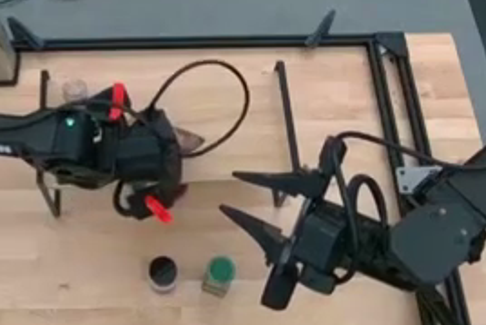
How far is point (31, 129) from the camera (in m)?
0.654
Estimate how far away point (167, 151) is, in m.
0.689
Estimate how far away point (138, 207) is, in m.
0.812
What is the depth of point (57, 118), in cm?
65.9
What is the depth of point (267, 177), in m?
0.594
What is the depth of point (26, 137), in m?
0.650
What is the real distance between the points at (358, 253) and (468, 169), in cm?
14.9
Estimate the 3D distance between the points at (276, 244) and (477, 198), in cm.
20.3
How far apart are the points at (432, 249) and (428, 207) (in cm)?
3.6
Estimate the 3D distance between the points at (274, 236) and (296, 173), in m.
0.072
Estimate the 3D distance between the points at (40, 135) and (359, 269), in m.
0.365
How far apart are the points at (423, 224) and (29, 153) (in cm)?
40.2
